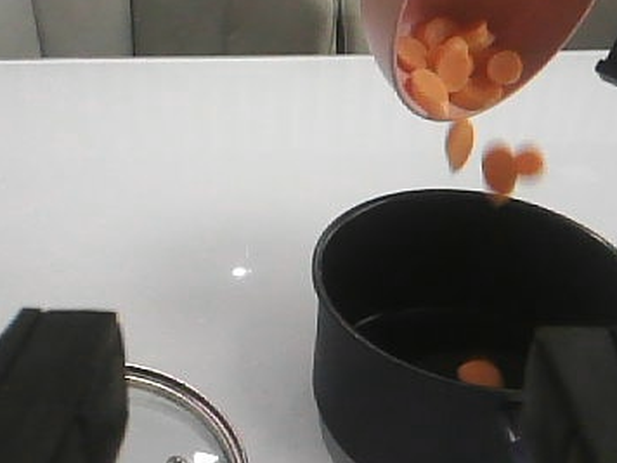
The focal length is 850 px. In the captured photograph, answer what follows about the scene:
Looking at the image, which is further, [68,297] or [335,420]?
[68,297]

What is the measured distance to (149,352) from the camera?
49.9 cm

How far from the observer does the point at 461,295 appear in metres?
0.527

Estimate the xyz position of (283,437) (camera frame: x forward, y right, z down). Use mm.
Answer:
(450, -13, 107)

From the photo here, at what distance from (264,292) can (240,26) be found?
0.636m

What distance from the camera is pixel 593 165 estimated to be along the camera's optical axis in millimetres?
729

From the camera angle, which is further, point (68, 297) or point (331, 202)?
point (331, 202)

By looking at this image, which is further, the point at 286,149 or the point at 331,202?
the point at 286,149

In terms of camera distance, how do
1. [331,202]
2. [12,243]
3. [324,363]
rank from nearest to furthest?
[324,363], [12,243], [331,202]

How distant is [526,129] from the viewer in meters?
0.780

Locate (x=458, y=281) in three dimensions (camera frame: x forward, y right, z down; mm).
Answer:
(522, 92, 31)

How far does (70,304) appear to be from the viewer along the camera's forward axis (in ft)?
1.751

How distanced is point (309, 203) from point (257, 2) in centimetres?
51.8

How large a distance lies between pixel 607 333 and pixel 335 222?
357mm

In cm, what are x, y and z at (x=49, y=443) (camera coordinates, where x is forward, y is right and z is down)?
(8.5, -2.5, 2.0)

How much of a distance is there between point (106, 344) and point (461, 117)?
32.0cm

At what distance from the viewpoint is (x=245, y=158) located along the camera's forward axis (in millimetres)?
704

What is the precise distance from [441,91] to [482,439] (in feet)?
0.515

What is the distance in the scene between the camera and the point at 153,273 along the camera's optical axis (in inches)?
22.13

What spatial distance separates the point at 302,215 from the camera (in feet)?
2.072

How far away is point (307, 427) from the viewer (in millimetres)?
457

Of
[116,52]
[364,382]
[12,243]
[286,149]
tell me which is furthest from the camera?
[116,52]

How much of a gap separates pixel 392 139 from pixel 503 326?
27.3 centimetres
